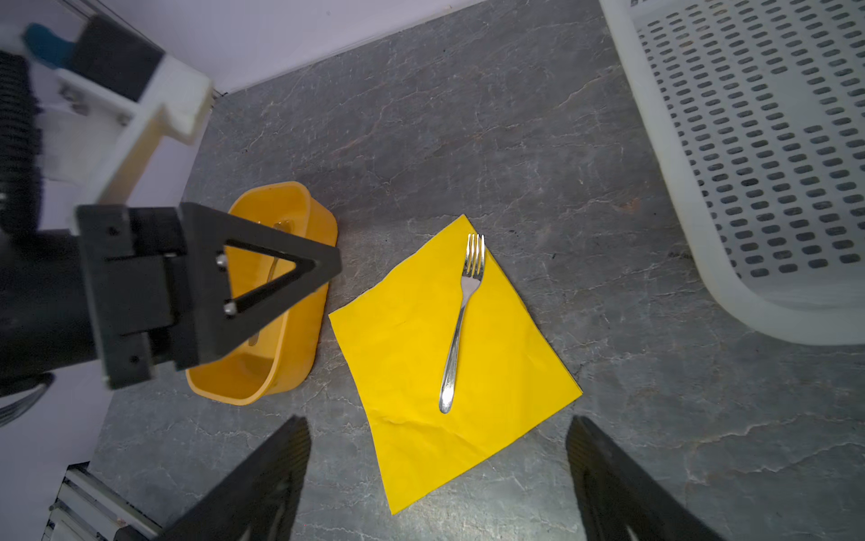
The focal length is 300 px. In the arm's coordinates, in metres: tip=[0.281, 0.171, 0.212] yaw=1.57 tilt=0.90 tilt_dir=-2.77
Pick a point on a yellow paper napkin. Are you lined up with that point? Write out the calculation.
Yellow paper napkin: pixel (394, 325)
Where the gripper would land if it went straight down: (528, 396)
Gap right in the image ≈ -0.137 m
Gap up in the image ≈ 0.066 m
Image right, in the arm's axes = (cos(yaw), sin(yaw)) = (cos(1.57), sin(1.57)) = (0.001, 1.000)
Image up, in the arm's axes = (-sin(yaw), cos(yaw)) = (-1.000, 0.001)
Move = gap right × image right + gap up × image up = -0.137 × (0.001, 1.000) + 0.066 × (-1.000, 0.001) = (-0.066, -0.137) m
Goal = tip + move = (0.281, 0.171) + (-0.066, -0.137) = (0.215, 0.034) m
Distance to move = √((-0.066)² + (-0.137)²) = 0.152 m
Lined up (within 0.02 m)? 0.152 ≥ 0.02, so no
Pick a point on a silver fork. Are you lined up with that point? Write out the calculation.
Silver fork: pixel (475, 250)
Where the gripper would land if it went straight down: (528, 396)
Gap right in the image ≈ -0.040 m
Gap up in the image ≈ 0.133 m
Image right, in the arm's axes = (cos(yaw), sin(yaw)) = (cos(1.57), sin(1.57)) = (0.001, 1.000)
Image up, in the arm's axes = (-sin(yaw), cos(yaw)) = (-1.000, 0.001)
Move = gap right × image right + gap up × image up = -0.040 × (0.001, 1.000) + 0.133 × (-1.000, 0.001) = (-0.133, -0.040) m
Goal = tip + move = (0.281, 0.171) + (-0.133, -0.040) = (0.148, 0.131) m
Distance to move = √((-0.133)² + (-0.040)²) = 0.139 m
Lined up (within 0.02 m)? 0.139 ≥ 0.02, so no
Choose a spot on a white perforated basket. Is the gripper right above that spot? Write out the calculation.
White perforated basket: pixel (743, 74)
Where the gripper would land if it went straight down: (528, 396)
Gap right in the image ≈ 0.206 m
Gap up in the image ≈ 0.242 m
Image right, in the arm's axes = (cos(yaw), sin(yaw)) = (cos(1.57), sin(1.57)) = (0.001, 1.000)
Image up, in the arm's axes = (-sin(yaw), cos(yaw)) = (-1.000, 0.001)
Move = gap right × image right + gap up × image up = 0.206 × (0.001, 1.000) + 0.242 × (-1.000, 0.001) = (-0.242, 0.206) m
Goal = tip + move = (0.281, 0.171) + (-0.242, 0.206) = (0.039, 0.377) m
Distance to move = √((-0.242)² + 0.206²) = 0.318 m
Lined up (within 0.02 m)? 0.318 ≥ 0.02, so no
